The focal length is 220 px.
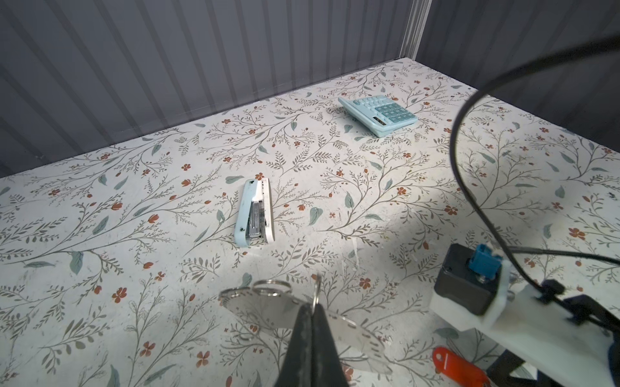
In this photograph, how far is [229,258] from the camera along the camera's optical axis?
294 mm

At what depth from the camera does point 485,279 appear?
0.494ft

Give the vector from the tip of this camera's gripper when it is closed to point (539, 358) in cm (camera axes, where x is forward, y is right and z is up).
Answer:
(5.1, 15.3, -5.2)

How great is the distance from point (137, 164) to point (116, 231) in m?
0.144

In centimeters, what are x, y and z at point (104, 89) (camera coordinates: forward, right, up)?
(42.0, -39.8, 18.9)

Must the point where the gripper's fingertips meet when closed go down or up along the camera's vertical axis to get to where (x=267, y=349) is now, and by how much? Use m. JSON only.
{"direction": "down", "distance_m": 0.103}

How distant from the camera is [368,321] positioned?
0.802 feet

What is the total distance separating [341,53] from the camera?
24.89 inches

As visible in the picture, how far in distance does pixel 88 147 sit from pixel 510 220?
0.793 metres

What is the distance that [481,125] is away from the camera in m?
0.468

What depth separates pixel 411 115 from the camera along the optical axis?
0.468 meters

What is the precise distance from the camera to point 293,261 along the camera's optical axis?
0.289 m

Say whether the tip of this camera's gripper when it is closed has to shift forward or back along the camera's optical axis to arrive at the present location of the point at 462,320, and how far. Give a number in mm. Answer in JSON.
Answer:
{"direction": "forward", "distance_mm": 59}

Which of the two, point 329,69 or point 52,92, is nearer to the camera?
point 52,92

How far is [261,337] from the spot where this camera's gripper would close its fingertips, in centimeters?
18.0

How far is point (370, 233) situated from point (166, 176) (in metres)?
0.365

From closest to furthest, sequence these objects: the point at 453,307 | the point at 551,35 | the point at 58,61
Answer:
the point at 453,307 < the point at 58,61 < the point at 551,35

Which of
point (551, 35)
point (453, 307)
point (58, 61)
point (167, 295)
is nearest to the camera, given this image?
point (453, 307)

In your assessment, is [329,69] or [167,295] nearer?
[167,295]

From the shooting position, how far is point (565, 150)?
0.415 metres

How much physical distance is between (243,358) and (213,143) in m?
0.364

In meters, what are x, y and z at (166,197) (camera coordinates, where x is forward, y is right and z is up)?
(0.361, -0.239, -0.007)

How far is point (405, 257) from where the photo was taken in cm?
29.0

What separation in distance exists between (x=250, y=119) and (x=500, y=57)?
0.639 meters

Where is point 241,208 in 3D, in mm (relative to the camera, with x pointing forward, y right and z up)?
(310, -97, -20)

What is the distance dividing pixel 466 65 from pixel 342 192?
1.895 feet

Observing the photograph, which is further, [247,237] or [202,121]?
[202,121]
